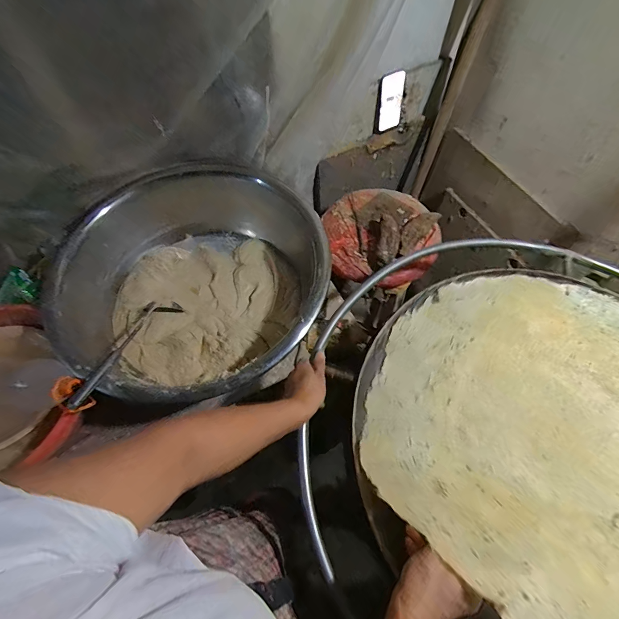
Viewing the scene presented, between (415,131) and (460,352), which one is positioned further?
(415,131)

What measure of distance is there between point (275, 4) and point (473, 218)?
83.6 centimetres

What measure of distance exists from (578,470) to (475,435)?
0.147 meters

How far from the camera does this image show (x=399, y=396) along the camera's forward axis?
577mm

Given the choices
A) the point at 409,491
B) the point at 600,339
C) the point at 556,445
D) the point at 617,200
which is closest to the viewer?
the point at 409,491

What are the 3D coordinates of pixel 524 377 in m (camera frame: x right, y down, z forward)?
(0.362, 0.114, 0.584)

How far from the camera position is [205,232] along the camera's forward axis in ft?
3.276

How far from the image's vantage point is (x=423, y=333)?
0.627 meters

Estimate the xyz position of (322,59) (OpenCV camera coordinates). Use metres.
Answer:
(0.030, -0.565, 0.783)

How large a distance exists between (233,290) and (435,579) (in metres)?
0.704

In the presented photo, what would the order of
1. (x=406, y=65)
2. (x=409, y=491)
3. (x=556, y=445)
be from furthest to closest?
1. (x=406, y=65)
2. (x=556, y=445)
3. (x=409, y=491)

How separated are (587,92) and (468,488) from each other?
0.900 m

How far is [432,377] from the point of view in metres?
0.587

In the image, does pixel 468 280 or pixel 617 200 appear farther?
pixel 617 200

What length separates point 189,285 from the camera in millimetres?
905

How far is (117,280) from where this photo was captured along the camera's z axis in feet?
3.025

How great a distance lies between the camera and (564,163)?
0.890 metres

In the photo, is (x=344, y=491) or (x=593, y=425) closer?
(x=593, y=425)

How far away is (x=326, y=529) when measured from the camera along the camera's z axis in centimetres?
107.6

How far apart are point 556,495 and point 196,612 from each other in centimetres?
50.4

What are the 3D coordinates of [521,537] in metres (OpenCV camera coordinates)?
(0.259, 0.279, 0.424)

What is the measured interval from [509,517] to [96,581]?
46.9cm

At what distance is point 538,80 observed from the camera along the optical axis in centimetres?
86.9
